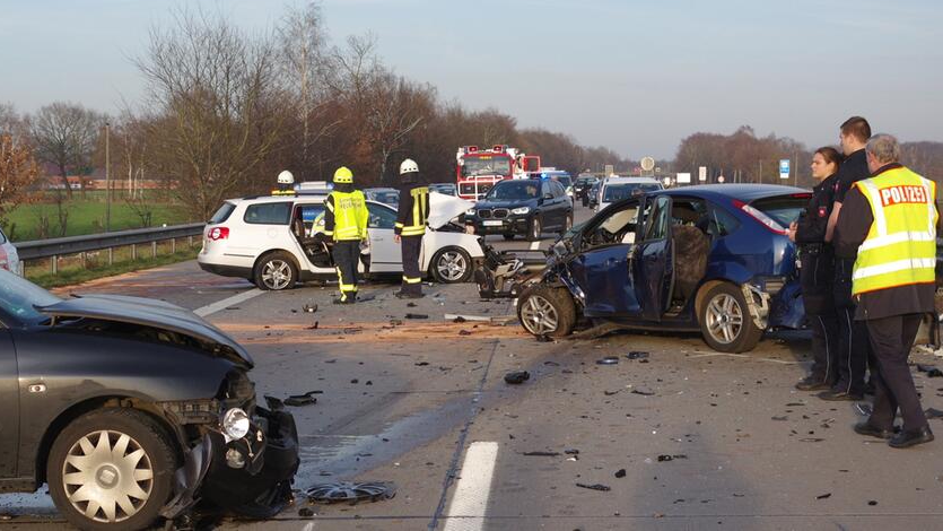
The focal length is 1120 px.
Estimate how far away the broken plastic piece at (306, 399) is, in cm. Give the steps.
Opposite edges: (283, 401), (323, 392)
Actual size ≈ 32.4 cm
Size in the image = √((323 - 283)² + (401 - 392)²) = 41 px
Depth = focal length · actual size / size in the image = 1120 · 32.4 / 41 = 885.1 cm
